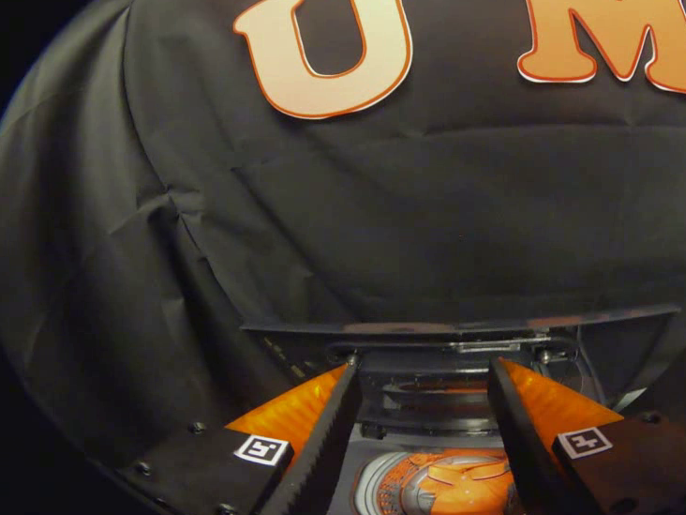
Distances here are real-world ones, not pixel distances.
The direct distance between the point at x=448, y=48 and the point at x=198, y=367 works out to 86.8 cm.
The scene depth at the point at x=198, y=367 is 65.3 cm.
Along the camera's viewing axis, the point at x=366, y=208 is 53.2 cm out.
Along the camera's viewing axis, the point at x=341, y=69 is 38.2 cm out.
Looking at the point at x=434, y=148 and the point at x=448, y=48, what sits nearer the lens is the point at x=448, y=48.
